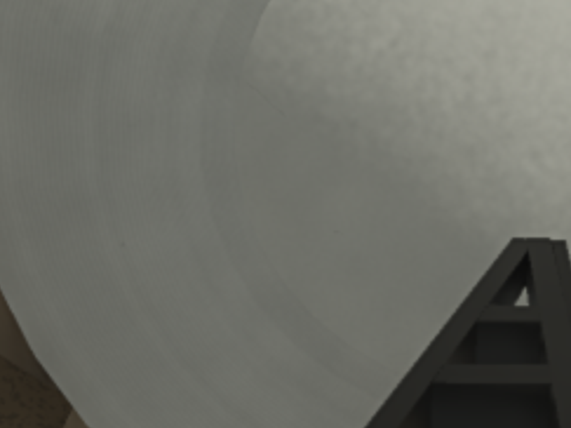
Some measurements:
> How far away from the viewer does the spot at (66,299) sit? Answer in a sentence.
From where the picture was taken, the spot at (66,299) is about 15.2 cm away.
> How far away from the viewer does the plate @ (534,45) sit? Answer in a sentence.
From where the picture was taken, the plate @ (534,45) is about 13.6 cm away.
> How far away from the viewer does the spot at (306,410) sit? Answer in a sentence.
From where the picture was taken, the spot at (306,410) is about 16.2 cm away.
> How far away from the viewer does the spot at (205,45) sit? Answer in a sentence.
From where the picture was taken, the spot at (205,45) is about 14.0 cm away.
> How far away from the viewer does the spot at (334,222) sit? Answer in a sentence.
From where the picture was taken, the spot at (334,222) is about 15.2 cm away.
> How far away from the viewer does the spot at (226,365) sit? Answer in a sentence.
From where the picture was taken, the spot at (226,365) is about 15.9 cm away.
